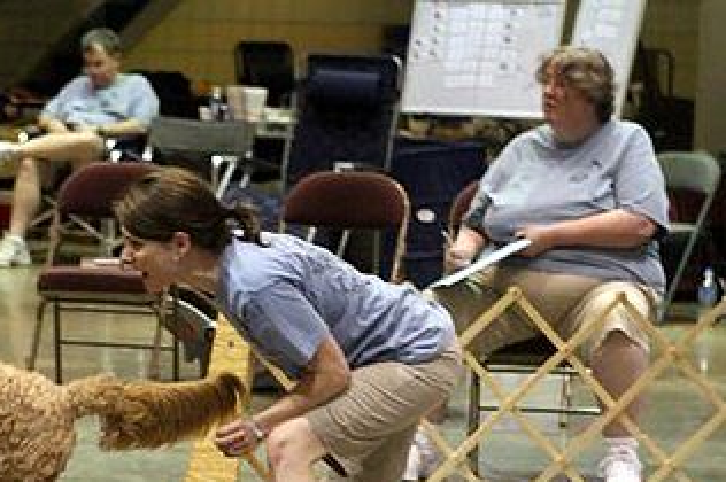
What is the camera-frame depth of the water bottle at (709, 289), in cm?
2326.8
